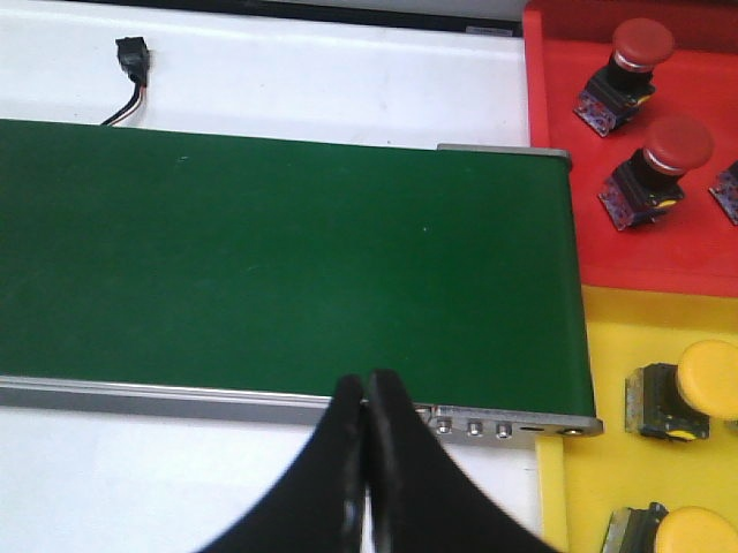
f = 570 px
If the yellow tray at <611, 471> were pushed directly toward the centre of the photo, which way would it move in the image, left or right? Left.
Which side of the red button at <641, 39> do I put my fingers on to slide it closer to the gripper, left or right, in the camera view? Right.
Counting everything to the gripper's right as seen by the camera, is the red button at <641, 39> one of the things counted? Yes.
